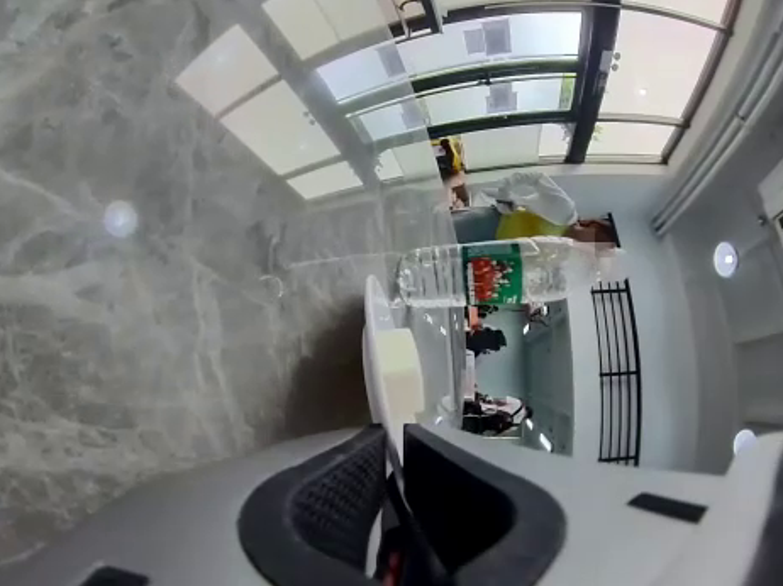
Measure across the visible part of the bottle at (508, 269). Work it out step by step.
Real size ≈ 6.2 cm
Edges: (506, 241), (511, 304)
Size in the image = √((511 - 506)² + (304 - 241)²) = 63 px
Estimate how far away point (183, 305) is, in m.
0.073
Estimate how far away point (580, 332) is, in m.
3.804
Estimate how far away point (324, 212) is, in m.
0.154
